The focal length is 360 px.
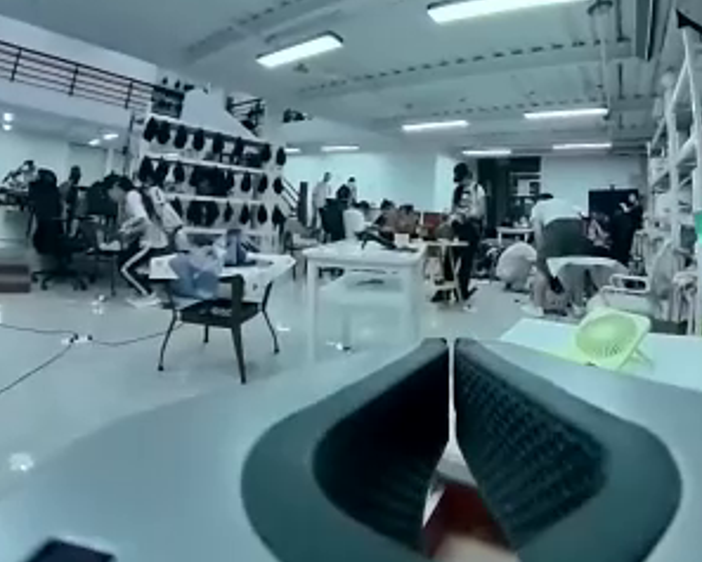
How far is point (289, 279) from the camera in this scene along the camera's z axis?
15.574ft

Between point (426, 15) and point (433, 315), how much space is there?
2.87m

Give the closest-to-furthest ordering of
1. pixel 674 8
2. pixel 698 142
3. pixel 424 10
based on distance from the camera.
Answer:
pixel 698 142 < pixel 674 8 < pixel 424 10

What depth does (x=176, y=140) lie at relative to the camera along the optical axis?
150.83 inches

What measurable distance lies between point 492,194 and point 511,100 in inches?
52.12

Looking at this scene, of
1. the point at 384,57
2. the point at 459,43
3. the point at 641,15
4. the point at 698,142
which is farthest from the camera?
the point at 384,57

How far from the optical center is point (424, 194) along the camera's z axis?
4.34 meters

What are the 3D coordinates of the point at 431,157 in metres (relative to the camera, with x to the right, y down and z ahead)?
(0.971, -1.520, 4.190)

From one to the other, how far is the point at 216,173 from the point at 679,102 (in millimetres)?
4762

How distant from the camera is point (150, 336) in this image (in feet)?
8.73

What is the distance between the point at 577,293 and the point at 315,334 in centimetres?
252.7

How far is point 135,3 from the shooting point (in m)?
2.81

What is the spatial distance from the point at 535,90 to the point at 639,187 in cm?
181.2

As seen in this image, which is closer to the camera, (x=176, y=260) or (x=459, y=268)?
(x=176, y=260)

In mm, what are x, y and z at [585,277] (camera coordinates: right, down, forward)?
(2104, 81, 2893)

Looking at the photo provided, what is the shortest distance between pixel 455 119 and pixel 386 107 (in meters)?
0.94

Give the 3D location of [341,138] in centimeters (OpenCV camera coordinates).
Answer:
(-18.5, -189.4, 462.4)

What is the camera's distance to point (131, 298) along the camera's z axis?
11.171 feet

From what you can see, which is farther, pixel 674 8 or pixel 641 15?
pixel 641 15

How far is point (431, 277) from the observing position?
3684 mm

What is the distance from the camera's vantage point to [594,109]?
125.88 inches

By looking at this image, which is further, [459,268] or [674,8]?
[459,268]

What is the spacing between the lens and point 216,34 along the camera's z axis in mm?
3477
